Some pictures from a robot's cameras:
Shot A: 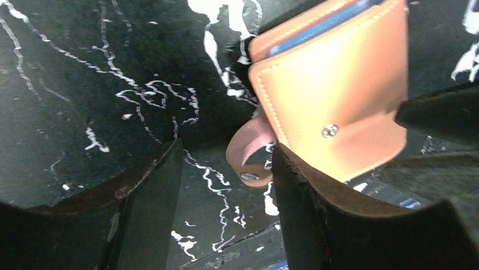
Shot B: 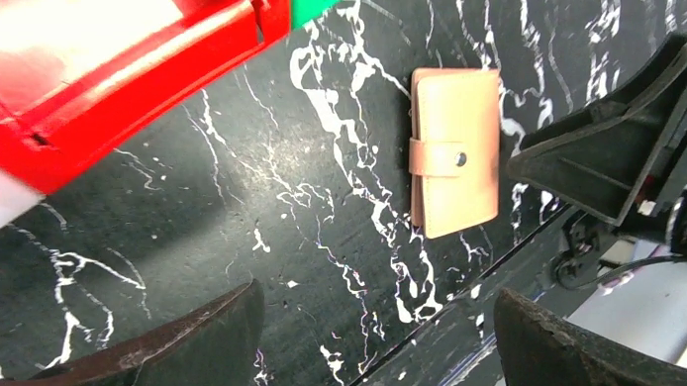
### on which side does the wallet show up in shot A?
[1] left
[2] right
[2] right

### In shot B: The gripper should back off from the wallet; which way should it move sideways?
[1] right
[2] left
[2] left

